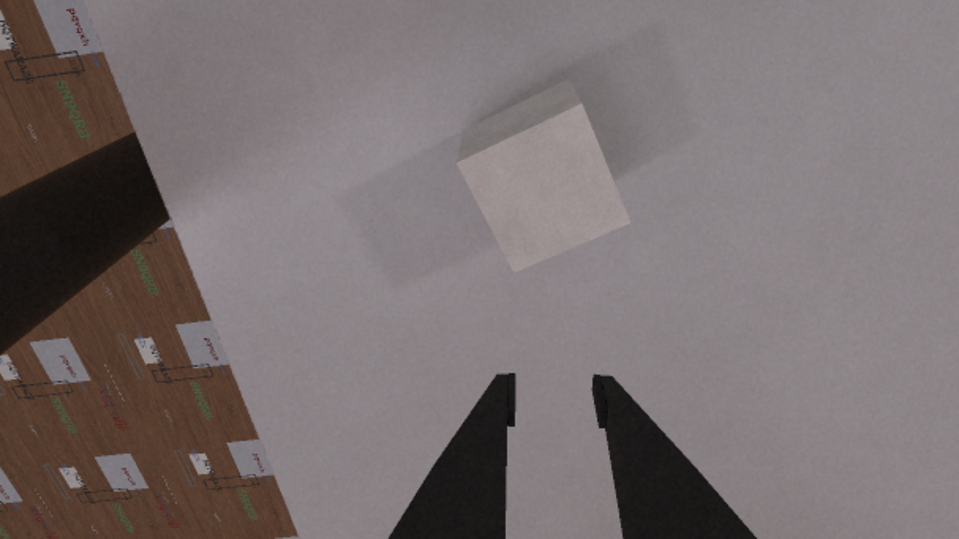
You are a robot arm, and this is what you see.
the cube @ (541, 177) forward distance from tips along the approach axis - 15.1 cm
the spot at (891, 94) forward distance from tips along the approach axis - 21.3 cm
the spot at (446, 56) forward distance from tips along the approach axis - 20.8 cm
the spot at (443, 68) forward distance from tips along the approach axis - 20.8 cm
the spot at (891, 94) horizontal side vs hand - right
